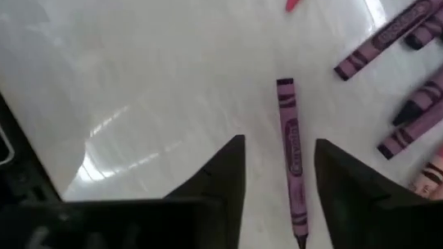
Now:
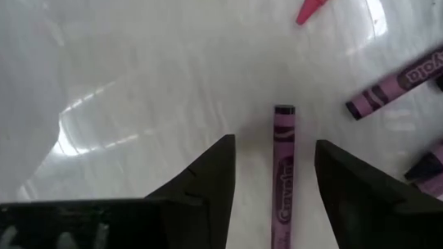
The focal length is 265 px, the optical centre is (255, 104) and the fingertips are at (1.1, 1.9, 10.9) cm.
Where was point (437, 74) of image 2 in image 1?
[404, 34]
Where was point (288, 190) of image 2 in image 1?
[296, 147]
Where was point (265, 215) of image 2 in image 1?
[280, 172]
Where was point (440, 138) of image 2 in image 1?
[416, 87]
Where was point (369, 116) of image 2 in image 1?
[355, 76]
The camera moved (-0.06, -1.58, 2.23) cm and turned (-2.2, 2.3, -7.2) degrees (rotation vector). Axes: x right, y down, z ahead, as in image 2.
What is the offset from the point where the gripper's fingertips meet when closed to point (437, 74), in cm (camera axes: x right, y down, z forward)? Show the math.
In image 1: (404, 34)
Lens distortion: small
With the camera's turn undone = (404, 34) rotated by (2.2, -2.3, 7.2) degrees = (400, 43)
Shift in x = 400 - 437 = -37 px
Pixels from centre = 400 - 255 = 145 px
Depth = (focal length * move right - pixels from centre * move ahead) / shift = (265 * (-0.06) - 145 * 2.23) / (-37) = (-15.9 - 323.35) / (-37) = -339.25 / (-37) = 9.2 cm
Right of the camera = (x - centre x) * depth / focal length = (437 - 255) * 9.2 / 265 = 6.3 cm
Down from the camera = (y - centre y) * depth / focal length = (74 - 104) * 9.2 / 265 = -1.0 cm
Offset = (right, down, depth) - fingertips = (6.3, -1.0, 9.2) - (1.1, 1.9, 10.9) = (5.2, -2.9, -1.7) cm
Between the fingers? no
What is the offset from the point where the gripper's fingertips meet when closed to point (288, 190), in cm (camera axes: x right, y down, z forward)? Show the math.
In image 1: (296, 147)
Lens distortion: small
With the camera's turn undone = (296, 147) rotated by (2.2, -2.3, 7.2) degrees = (280, 141)
Shift in y = 141 - 190 = -49 px
Pixels from centre = 141 - 104 = 37 px
Depth = (focal length * move down - pixels from centre * move ahead) / shift = (265 * (-1.58) - 37 * 2.23) / (-49) = (-418.7 - 82.51) / (-49) = -501.21 / (-49) = 10.2 cm
Right of the camera = (x - centre x) * depth / focal length = (288 - 255) * 10.2 / 265 = 1.3 cm
Down from the camera = (y - centre y) * depth / focal length = (190 - 104) * 10.2 / 265 = 3.3 cm
Offset = (right, down, depth) - fingertips = (1.3, 3.3, 10.2) - (1.1, 1.9, 10.9) = (0.2, 1.4, -0.7) cm
Between the fingers? maybe
